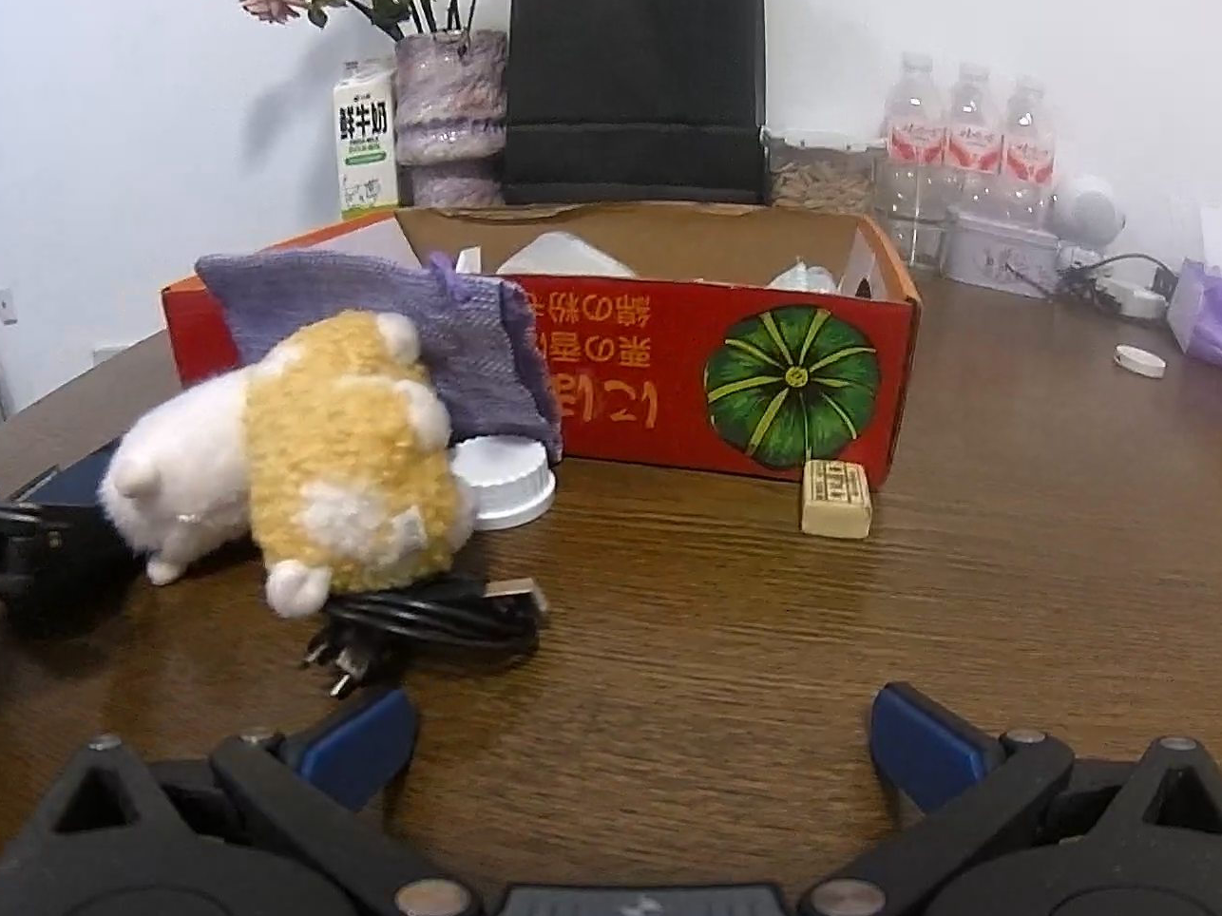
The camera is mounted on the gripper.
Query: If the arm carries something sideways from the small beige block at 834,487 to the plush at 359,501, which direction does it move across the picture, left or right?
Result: left
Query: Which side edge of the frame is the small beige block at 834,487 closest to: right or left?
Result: right
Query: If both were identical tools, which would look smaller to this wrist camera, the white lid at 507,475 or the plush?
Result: the white lid
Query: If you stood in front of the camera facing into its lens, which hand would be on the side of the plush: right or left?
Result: right
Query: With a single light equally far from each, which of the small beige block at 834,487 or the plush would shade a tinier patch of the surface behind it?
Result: the small beige block
